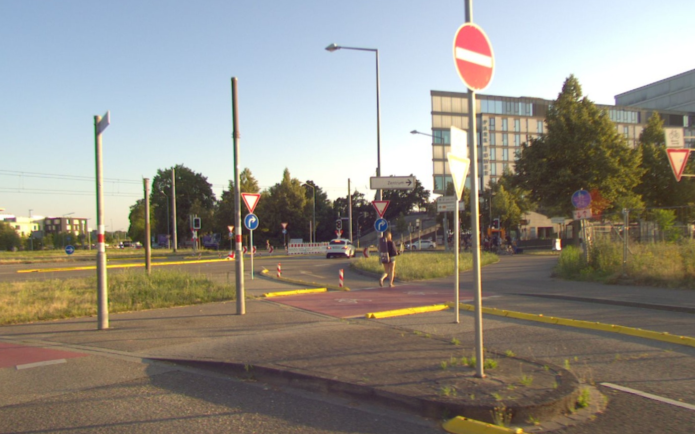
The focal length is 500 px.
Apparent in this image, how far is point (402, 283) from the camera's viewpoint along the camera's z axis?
17261 mm

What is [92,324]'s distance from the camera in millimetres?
9206

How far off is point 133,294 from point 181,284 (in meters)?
1.48

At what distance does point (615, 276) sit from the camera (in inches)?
528

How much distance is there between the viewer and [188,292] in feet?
40.1

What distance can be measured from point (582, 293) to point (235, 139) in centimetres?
878

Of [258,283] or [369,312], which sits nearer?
[369,312]

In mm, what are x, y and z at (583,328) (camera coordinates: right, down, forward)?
(3639, 1676, 7652)

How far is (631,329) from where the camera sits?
7244mm

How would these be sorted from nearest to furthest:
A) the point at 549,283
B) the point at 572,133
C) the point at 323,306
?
1. the point at 323,306
2. the point at 549,283
3. the point at 572,133

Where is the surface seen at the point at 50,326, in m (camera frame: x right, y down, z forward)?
(-5.47, 1.97, 8.97)

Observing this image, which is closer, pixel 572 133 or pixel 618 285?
pixel 618 285

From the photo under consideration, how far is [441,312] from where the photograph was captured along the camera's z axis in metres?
9.70

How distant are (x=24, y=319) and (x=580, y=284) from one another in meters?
13.5

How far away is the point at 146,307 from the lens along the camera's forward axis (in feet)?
35.4

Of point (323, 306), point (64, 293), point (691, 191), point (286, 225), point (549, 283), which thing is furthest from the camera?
point (286, 225)

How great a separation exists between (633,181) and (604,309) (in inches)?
1495

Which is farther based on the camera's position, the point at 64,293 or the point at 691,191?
the point at 691,191

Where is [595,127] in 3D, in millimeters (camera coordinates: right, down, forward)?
(20792, -7245, 42373)

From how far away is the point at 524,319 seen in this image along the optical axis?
28.0 ft

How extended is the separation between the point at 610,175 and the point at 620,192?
2.74 meters

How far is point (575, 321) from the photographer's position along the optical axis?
798 cm

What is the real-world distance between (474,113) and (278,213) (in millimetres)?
74420
